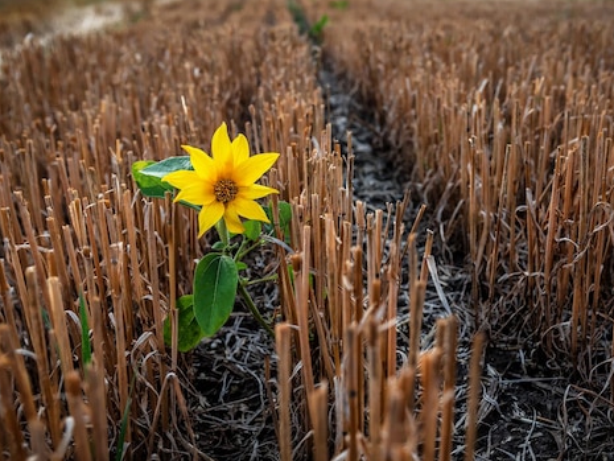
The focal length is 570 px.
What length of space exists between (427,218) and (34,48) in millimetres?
3663

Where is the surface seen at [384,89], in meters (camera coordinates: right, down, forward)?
(0.42, -0.77, 3.07)

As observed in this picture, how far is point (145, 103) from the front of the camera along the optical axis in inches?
109

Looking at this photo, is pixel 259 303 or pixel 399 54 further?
pixel 399 54

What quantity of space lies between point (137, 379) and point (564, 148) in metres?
1.29

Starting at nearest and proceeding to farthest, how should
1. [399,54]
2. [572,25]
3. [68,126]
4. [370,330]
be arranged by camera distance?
[370,330], [68,126], [399,54], [572,25]

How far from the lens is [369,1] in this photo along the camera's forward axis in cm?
932

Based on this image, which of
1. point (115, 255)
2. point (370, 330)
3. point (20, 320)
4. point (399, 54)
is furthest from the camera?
point (399, 54)

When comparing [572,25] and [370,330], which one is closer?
[370,330]

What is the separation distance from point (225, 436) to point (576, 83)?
87.0 inches

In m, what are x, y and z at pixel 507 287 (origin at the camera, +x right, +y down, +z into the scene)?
(0.56, 0.16, 1.57)

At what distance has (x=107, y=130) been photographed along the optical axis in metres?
2.16

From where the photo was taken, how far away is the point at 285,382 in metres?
0.74

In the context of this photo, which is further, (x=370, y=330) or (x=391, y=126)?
(x=391, y=126)

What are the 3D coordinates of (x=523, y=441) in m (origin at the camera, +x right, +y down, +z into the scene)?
(0.43, 0.42, 1.13)

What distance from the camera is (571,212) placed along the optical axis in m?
1.45

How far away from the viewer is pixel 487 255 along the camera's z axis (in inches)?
62.4

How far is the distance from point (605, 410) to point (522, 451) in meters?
0.22

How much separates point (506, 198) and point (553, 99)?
2.93ft

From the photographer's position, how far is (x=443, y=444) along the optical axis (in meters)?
0.74

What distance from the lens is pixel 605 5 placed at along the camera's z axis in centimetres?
861

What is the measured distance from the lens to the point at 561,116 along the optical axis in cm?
220

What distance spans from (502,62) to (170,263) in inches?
100
